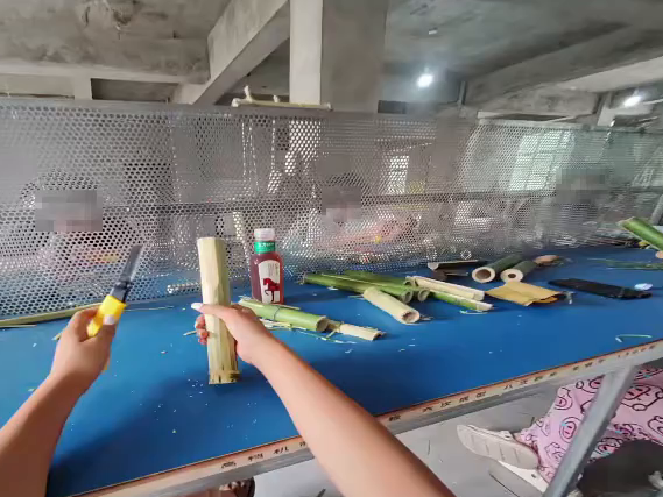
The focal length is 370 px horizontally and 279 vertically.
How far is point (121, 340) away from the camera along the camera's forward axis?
530mm

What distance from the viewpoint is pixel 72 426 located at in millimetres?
283

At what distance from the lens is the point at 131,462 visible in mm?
245

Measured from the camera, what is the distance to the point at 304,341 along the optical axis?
1.852 ft

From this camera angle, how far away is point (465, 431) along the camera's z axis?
1.438 metres

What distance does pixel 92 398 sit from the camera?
343mm

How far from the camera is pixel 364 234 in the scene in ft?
5.468

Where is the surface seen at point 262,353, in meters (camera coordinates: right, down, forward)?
(-0.071, 0.148, 0.374)

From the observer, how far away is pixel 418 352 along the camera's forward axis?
536mm

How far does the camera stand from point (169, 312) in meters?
0.694

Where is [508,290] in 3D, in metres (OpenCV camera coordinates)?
(0.367, 0.131, 0.886)

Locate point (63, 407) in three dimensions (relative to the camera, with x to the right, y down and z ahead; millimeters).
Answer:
(-234, 183, 257)
